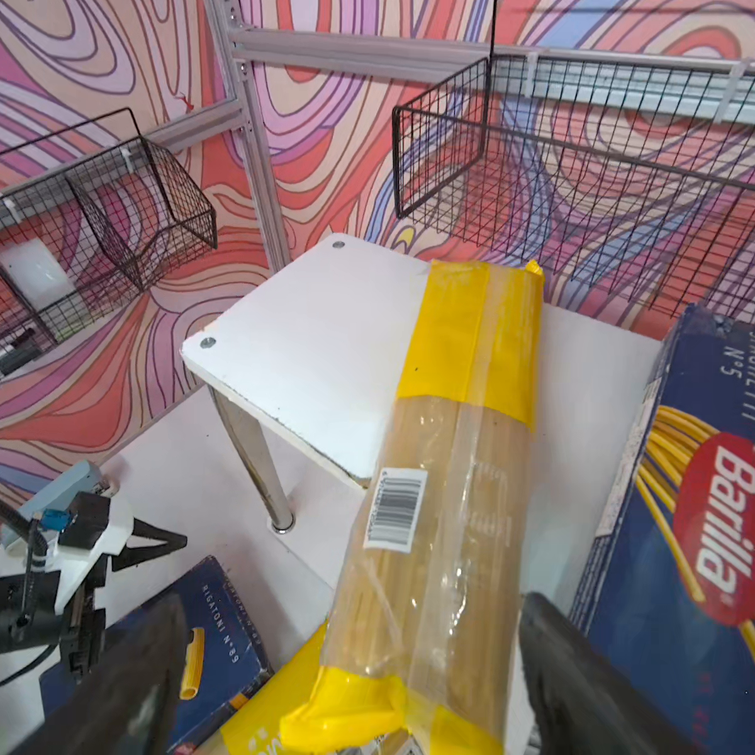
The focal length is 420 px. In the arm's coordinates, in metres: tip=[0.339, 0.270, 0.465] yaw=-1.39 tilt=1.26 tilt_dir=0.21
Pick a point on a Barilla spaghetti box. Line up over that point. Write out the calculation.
Barilla spaghetti box: pixel (706, 604)
Going straight down, the gripper lands at: (361, 700)
Error right in the picture ≈ 0.122 m
Error up in the picture ≈ 0.019 m
Picture right, in the arm's axes = (cos(yaw), sin(yaw)) = (cos(-1.39), sin(-1.39)) = (0.180, -0.984)
Picture up, in the arm's axes = (-sin(yaw), cos(yaw)) = (0.984, 0.180)
Move = error right × picture right + error up × picture up = 0.122 × (0.180, -0.984) + 0.019 × (0.984, 0.180) = (0.041, -0.117) m
Target = tip + move = (0.339, 0.270) + (0.041, -0.117) = (0.380, 0.153) m
Distance to move = √(0.041² + (-0.117)²) = 0.124 m
Lined up already (within 0.02 m)? 0.124 ≥ 0.02, so no
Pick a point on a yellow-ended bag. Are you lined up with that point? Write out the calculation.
Yellow-ended bag: pixel (417, 646)
Going straight down, the gripper lands at: (361, 700)
Error right in the picture ≈ 0.022 m
Error up in the picture ≈ 0.014 m
Picture right, in the arm's axes = (cos(yaw), sin(yaw)) = (cos(-1.39), sin(-1.39)) = (0.180, -0.984)
Picture up, in the arm's axes = (-sin(yaw), cos(yaw)) = (0.984, 0.180)
Move = error right × picture right + error up × picture up = 0.022 × (0.180, -0.984) + 0.014 × (0.984, 0.180) = (0.018, -0.019) m
Target = tip + move = (0.339, 0.270) + (0.018, -0.019) = (0.357, 0.251) m
Distance to move = √(0.018² + (-0.019)²) = 0.026 m
Lined up (within 0.02 m)? 0.026 ≥ 0.02, so no
